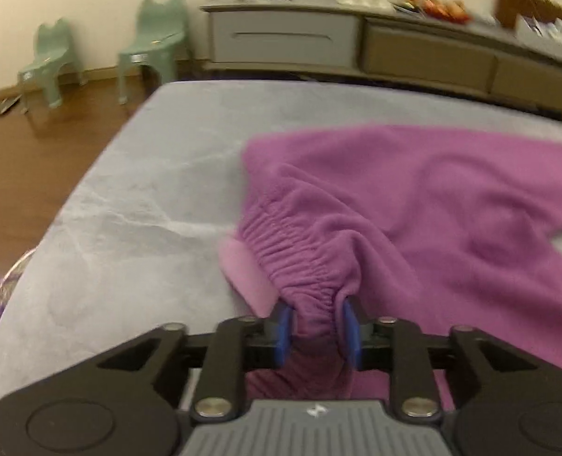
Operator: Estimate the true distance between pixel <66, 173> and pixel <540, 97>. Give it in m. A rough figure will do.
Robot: Pixel <66, 173> and pixel <540, 97> are 2.05 metres apart.
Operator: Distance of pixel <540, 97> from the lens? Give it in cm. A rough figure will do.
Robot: Relative to the camera, pixel <540, 97> sits at a depth of 118 centimetres.
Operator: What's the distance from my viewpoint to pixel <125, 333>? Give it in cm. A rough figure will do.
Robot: Pixel <125, 333> lies at roughly 24 centimetres from the camera.
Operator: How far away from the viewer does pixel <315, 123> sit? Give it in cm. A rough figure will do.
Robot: Looking through the camera, pixel <315, 123> is about 46 centimetres away.
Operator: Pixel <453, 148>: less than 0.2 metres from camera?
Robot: No
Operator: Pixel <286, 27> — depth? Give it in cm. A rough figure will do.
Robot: From where the picture was taken, pixel <286, 27> is about 122 centimetres away.
